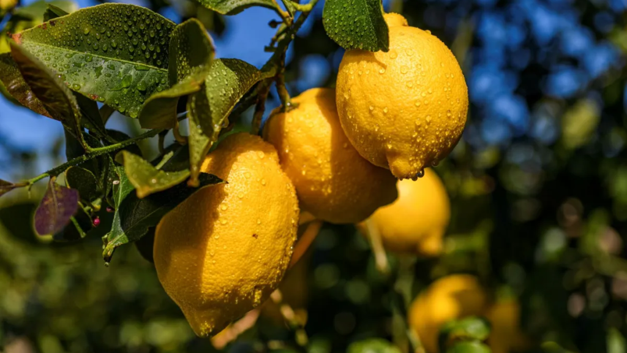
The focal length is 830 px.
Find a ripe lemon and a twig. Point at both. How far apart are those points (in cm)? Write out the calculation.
Ripe lemon: at (229, 236), depth ≈ 38.6 cm
Twig: at (92, 155), depth ≈ 39.4 cm
Offset across the image ≈ 7.6 cm
Depth offset = 39.4 - 38.6 = 0.8 cm
Straight-line distance = √(offset across the image² + depth offset²) = √(7.6² + 0.8²) = 7.6 cm
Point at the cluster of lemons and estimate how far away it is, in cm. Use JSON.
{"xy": [327, 184], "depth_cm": 42.8}
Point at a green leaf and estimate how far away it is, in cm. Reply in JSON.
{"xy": [216, 105], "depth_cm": 35.6}
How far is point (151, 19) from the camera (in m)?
0.383
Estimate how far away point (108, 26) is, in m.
0.385
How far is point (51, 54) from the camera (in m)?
0.383
